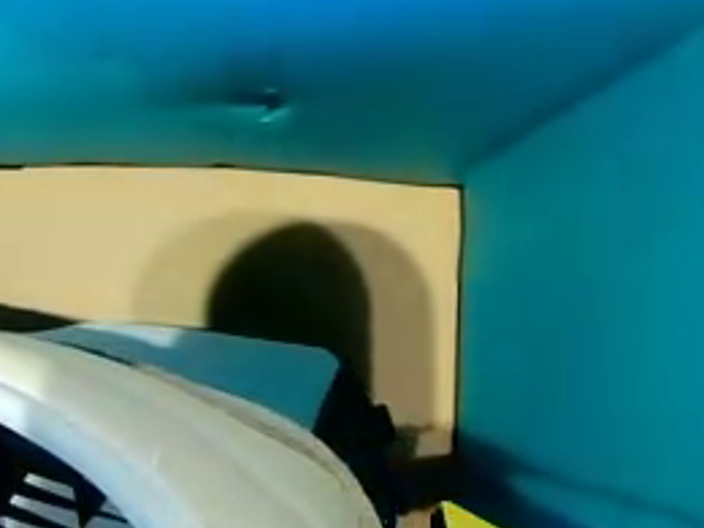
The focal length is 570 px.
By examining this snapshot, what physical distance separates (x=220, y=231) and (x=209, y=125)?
40mm

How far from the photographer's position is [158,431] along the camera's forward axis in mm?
74

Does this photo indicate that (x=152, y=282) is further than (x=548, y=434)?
Yes

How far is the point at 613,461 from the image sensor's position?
9.9cm

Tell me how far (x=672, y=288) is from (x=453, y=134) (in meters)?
0.07

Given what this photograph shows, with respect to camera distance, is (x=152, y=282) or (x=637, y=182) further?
(x=152, y=282)

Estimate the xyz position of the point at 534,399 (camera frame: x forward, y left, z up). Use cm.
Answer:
(13.3, -4.5, -3.3)

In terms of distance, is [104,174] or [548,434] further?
[104,174]

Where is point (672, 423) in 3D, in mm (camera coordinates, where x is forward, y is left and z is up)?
(84, -55, -27)

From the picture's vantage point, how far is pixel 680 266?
86 millimetres

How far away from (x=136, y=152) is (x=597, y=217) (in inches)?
4.92

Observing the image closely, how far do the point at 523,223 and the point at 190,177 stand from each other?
0.328 ft

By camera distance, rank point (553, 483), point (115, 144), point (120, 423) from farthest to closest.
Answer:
point (115, 144)
point (553, 483)
point (120, 423)

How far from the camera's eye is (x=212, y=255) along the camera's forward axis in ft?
0.56

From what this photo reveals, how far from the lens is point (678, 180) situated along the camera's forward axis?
0.284 ft

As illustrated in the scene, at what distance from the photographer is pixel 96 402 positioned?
75 millimetres

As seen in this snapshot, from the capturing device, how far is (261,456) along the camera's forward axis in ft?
0.26

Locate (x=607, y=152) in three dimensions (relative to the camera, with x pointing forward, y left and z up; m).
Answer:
(0.108, -0.052, 0.024)

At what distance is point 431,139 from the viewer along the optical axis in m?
0.15

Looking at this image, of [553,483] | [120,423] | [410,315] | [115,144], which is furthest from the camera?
[410,315]

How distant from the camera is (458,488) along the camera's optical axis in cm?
17.1

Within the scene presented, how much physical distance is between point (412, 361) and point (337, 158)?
6.7 cm
